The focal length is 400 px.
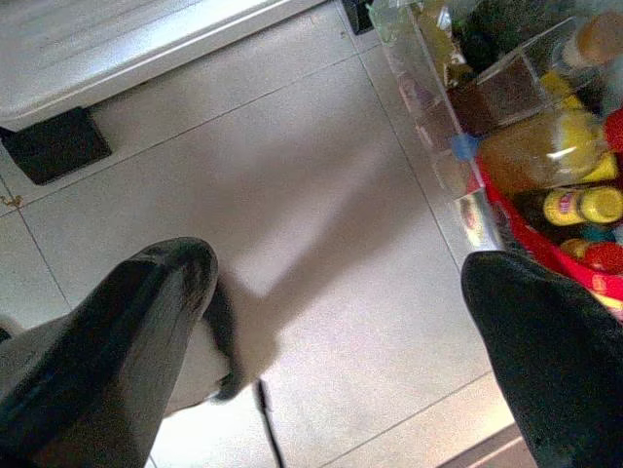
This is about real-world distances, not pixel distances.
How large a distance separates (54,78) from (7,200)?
0.218m

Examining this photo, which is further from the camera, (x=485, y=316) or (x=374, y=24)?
(x=374, y=24)

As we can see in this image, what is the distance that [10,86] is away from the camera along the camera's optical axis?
51.2 cm

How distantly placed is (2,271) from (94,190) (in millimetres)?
190

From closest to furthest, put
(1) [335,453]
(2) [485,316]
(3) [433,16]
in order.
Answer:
(2) [485,316] < (3) [433,16] < (1) [335,453]

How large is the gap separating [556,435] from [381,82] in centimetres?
66.6

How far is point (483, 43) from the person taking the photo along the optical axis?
1.801ft

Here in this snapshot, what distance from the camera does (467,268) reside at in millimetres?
99

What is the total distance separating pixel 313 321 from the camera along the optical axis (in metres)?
0.663

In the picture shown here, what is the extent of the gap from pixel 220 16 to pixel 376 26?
0.240 metres

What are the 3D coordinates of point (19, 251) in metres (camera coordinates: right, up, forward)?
(-0.459, -0.034, 0.615)

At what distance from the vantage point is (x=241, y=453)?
64.9 cm

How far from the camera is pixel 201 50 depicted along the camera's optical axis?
0.626 meters

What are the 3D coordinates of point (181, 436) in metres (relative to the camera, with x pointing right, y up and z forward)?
(-0.213, -0.336, 0.639)

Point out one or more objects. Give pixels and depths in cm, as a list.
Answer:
- door bins (507, 128): 46.7 cm

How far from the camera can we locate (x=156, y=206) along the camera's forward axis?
2.107ft

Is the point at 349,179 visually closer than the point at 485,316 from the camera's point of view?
No

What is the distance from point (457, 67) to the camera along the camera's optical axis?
528 mm
